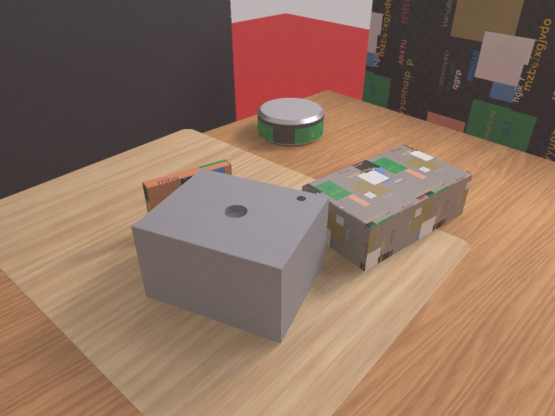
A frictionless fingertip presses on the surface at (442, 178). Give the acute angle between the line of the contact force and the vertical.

Approximately 0°

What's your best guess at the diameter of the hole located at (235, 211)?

Approximately 17 millimeters

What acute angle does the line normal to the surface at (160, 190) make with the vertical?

Approximately 90°

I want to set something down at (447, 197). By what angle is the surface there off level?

Approximately 90°

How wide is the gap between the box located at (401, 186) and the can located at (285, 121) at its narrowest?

Approximately 126 millimeters

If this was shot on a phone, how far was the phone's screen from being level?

Approximately 57°

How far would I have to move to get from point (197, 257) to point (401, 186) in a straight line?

Approximately 193 millimeters

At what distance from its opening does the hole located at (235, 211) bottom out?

Approximately 6 millimeters

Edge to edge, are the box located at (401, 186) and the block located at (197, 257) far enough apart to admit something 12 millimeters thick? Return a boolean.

True

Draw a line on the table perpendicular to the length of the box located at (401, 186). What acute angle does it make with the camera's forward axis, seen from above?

Approximately 38°

